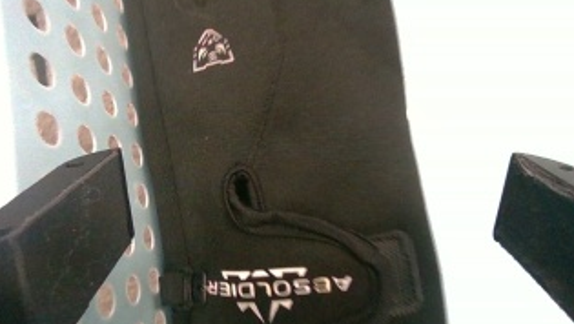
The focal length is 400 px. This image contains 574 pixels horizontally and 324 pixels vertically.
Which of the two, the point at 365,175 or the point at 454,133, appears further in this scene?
the point at 454,133

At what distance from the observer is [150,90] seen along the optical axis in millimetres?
141

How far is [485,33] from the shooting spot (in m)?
0.160

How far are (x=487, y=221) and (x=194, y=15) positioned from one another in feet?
0.438

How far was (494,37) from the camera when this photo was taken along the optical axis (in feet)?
0.525

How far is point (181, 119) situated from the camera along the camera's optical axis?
139mm

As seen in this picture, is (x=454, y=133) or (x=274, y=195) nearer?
(x=274, y=195)

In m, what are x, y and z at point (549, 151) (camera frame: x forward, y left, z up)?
(0.153, -0.103, 0.004)

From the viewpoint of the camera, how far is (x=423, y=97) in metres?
0.157

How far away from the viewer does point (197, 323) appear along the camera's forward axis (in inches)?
4.81

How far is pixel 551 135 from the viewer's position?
6.07 inches

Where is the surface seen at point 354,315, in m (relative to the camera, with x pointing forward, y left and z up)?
(0.123, -0.021, -0.049)

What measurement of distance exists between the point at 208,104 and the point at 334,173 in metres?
0.050

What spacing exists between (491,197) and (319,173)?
71 millimetres

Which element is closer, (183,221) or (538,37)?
(183,221)

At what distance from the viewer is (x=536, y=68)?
158 mm

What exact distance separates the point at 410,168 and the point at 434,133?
31 millimetres

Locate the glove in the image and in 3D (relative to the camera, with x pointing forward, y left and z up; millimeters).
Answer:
[285, 184], at (133, 1, -8)
